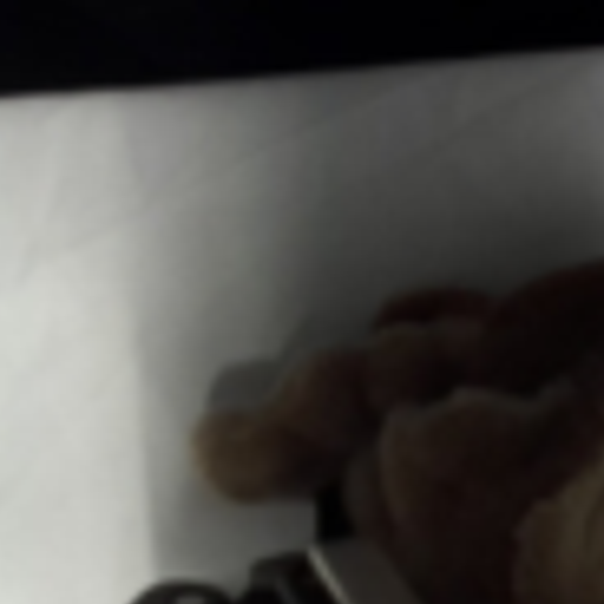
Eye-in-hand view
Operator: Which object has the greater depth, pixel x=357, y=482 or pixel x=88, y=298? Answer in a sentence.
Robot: Pixel x=88, y=298 is deeper.
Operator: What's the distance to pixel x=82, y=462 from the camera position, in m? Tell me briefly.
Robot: Depth: 0.158 m.
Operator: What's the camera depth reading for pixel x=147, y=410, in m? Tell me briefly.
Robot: 0.156 m or so.
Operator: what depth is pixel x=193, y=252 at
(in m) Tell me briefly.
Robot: Maybe 0.153 m.
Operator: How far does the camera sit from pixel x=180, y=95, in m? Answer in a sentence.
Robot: Pixel x=180, y=95 sits about 0.151 m away.
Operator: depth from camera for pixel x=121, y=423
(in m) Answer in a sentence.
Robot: The camera is 0.157 m from pixel x=121, y=423.
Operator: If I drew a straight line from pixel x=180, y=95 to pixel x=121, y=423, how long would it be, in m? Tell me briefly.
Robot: 0.063 m or so.
